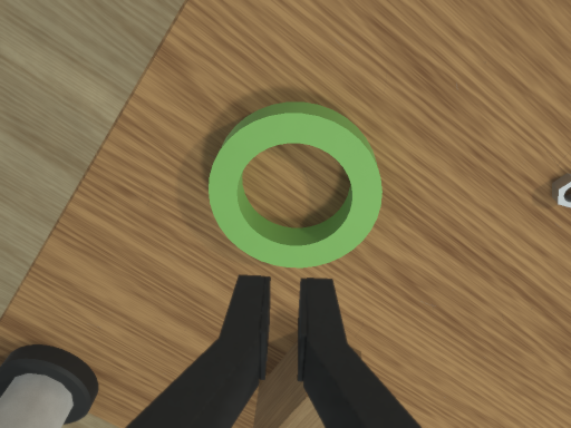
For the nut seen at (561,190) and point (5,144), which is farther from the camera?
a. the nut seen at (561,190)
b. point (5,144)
b
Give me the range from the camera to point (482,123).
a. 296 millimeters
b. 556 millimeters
a
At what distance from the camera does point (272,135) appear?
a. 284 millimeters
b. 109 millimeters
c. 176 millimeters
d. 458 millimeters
a
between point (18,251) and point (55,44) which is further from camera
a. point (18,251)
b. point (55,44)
a
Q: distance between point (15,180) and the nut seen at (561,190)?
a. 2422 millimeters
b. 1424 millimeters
b
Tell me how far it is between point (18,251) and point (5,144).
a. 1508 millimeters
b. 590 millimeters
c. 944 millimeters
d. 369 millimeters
d
